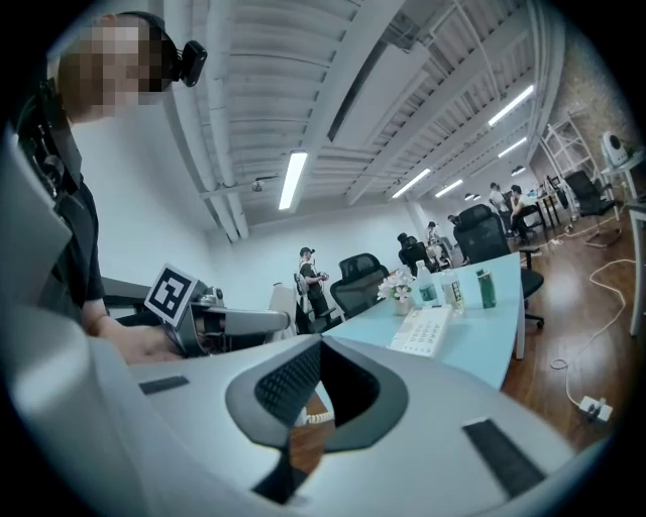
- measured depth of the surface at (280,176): 2.1 metres
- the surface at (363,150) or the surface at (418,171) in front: the surface at (363,150)
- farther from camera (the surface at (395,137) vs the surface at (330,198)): the surface at (330,198)
